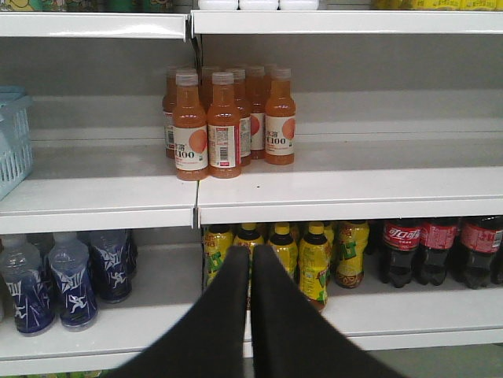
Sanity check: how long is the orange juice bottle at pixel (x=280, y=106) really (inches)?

7.7 inches.

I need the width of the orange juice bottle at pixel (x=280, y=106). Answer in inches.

2.3 inches.

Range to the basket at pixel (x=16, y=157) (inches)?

27.6 inches.

